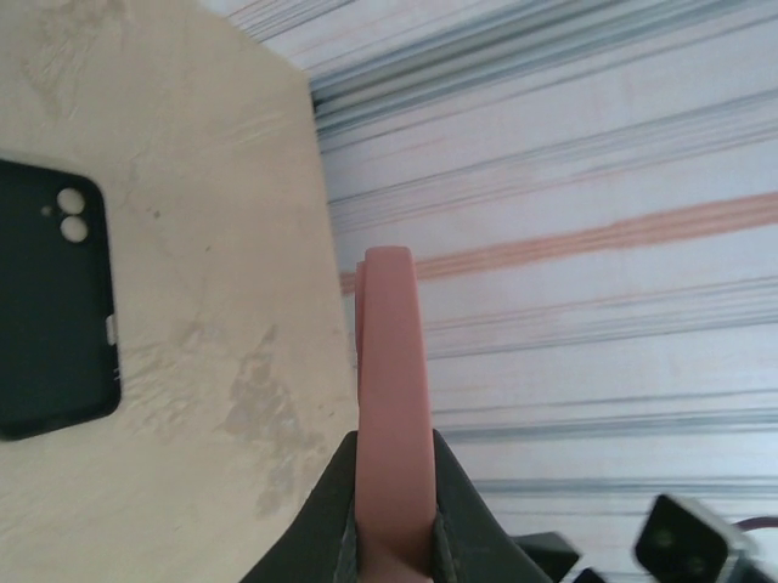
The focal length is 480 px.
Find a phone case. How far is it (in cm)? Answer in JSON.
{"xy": [61, 381], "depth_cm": 27.0}
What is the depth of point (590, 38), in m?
0.542
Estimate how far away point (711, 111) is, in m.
0.509
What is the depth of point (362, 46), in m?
0.564
